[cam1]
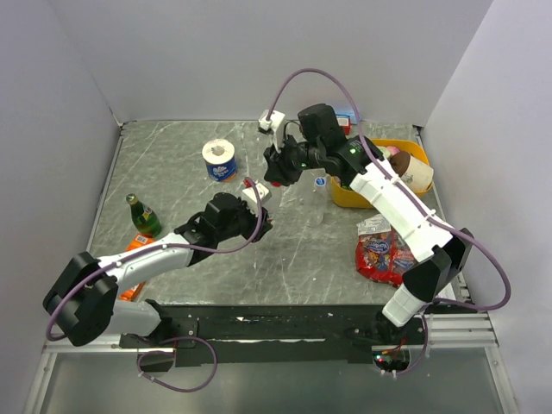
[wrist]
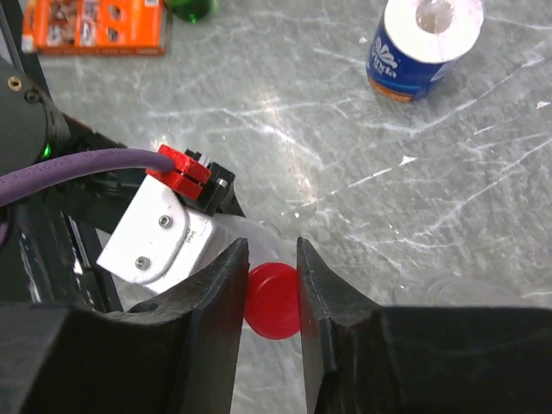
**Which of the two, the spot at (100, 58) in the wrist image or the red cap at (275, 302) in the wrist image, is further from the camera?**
spot at (100, 58) in the wrist image

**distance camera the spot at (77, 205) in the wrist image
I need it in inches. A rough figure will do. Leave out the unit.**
8

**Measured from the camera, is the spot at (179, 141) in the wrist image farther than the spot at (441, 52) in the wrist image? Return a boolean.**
True

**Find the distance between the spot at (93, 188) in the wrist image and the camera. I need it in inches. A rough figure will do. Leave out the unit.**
8

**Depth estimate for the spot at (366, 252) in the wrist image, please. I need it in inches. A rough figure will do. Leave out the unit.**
17

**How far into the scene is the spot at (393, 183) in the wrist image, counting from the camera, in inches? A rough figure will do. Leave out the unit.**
17

